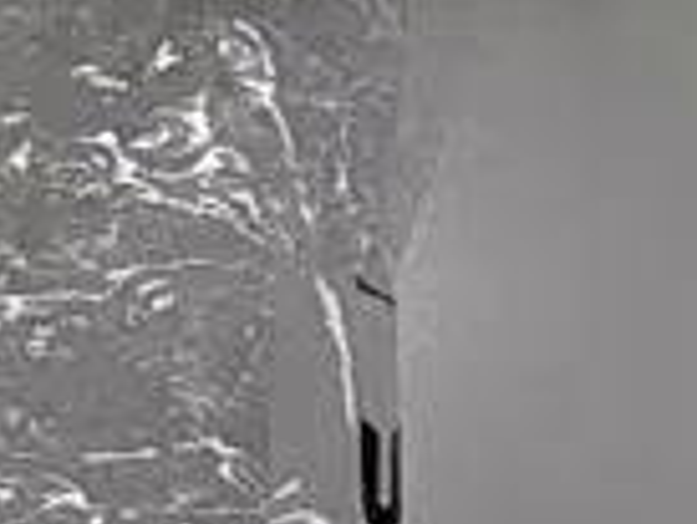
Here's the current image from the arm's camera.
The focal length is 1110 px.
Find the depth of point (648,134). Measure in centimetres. 26.5 centimetres
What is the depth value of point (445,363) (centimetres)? 23.3 centimetres
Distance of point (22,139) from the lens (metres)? 0.190 metres
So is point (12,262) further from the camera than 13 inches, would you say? No
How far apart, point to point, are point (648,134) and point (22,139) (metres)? 0.148 metres
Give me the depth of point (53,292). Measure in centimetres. 18.6 centimetres
